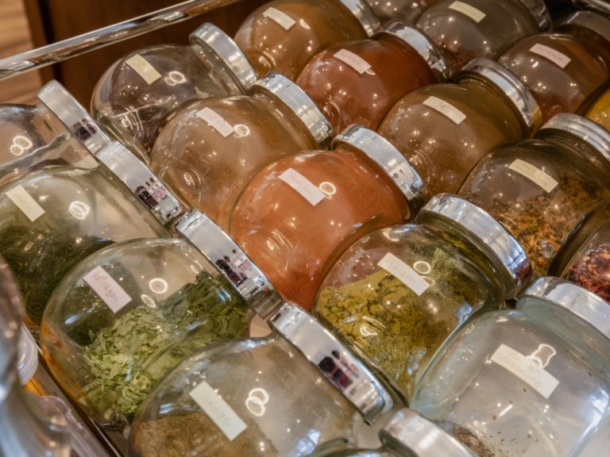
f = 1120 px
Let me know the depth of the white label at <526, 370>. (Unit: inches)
Close to 13.9 in.
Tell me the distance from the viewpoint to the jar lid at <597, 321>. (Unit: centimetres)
Depth: 35.8 cm.
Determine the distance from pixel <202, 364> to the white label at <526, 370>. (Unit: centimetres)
approx 10.2 cm
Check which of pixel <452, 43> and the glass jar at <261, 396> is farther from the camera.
pixel <452, 43>
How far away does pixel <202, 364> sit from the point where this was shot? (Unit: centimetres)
Around 35.2 cm.
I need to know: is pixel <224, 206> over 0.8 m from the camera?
no
